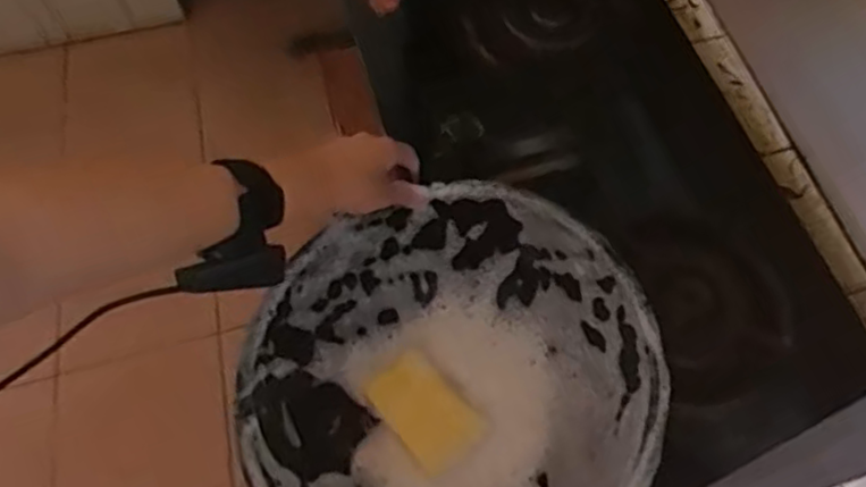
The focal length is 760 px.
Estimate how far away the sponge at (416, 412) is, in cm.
64.3
